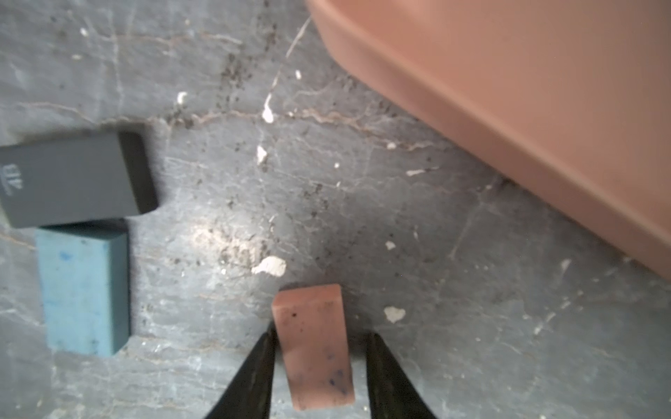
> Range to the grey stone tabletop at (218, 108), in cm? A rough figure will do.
8 cm
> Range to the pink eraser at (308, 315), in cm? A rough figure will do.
8 cm
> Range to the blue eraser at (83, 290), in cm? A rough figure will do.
8 cm
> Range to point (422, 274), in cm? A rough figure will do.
9 cm
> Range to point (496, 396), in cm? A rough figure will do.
10 cm
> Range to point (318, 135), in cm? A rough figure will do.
8 cm
